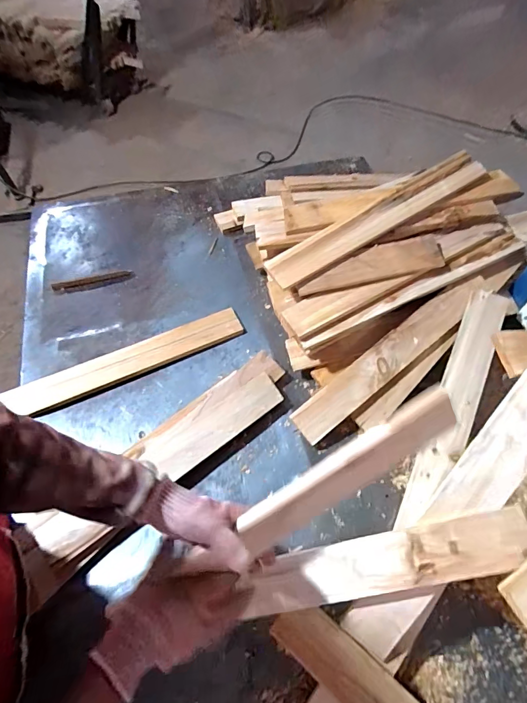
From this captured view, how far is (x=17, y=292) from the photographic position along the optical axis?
1791 millimetres

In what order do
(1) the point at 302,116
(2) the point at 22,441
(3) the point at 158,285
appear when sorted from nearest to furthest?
1. (2) the point at 22,441
2. (3) the point at 158,285
3. (1) the point at 302,116

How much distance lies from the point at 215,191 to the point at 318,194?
302 millimetres

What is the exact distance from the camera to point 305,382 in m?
0.792

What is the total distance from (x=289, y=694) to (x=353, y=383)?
477mm

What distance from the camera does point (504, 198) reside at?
772mm

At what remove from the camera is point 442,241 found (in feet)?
2.509

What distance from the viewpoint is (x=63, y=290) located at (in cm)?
91.6

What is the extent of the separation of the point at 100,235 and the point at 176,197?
23.5 centimetres

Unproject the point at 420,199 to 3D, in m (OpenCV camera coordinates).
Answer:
(0.307, -0.298, 0.760)

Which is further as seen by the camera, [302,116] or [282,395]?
[302,116]

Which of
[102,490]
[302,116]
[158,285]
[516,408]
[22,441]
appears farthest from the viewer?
[302,116]

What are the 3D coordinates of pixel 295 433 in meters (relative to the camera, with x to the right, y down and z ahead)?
(0.060, 0.155, 0.733)

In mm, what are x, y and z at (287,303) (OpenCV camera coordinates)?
(47, -94, 761)

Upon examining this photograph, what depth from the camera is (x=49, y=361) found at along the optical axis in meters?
0.812

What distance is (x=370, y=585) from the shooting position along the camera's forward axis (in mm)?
506

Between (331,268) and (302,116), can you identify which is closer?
(331,268)

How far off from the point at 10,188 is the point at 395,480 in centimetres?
229.5

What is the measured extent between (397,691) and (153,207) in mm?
1138

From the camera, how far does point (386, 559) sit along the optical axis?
508mm

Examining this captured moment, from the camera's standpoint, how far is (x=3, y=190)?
6.630ft

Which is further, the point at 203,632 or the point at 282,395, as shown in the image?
the point at 282,395

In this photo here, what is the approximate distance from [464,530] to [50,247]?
1.087 m
